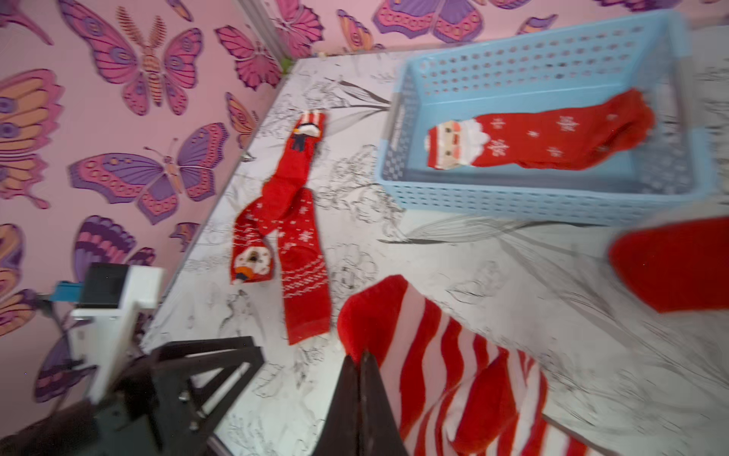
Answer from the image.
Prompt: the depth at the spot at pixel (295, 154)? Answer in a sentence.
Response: The spot at pixel (295, 154) appears at a camera distance of 50.4 centimeters.

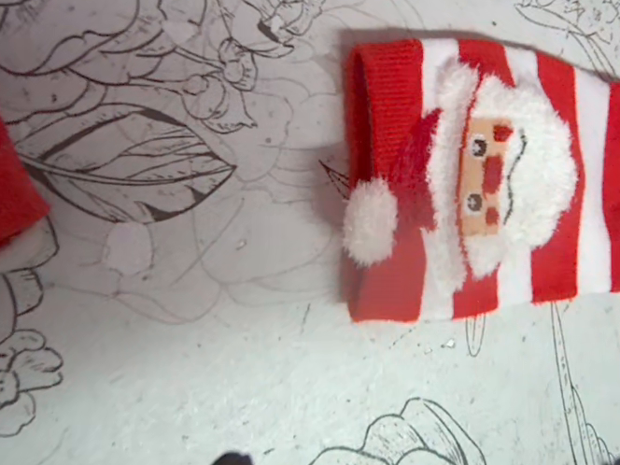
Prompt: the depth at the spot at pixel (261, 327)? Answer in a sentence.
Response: The spot at pixel (261, 327) appears at a camera distance of 18.0 centimeters.

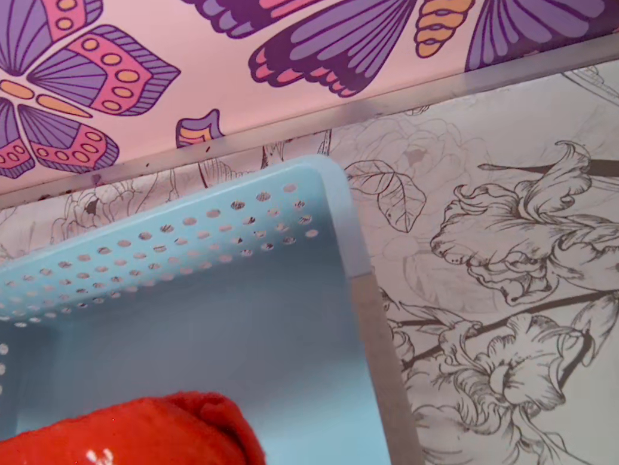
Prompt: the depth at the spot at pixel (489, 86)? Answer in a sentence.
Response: The spot at pixel (489, 86) appears at a camera distance of 31.0 centimeters.

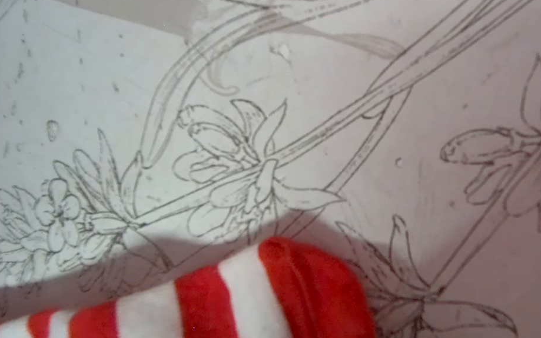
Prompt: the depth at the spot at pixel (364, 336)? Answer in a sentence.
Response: The spot at pixel (364, 336) appears at a camera distance of 9.8 centimeters.

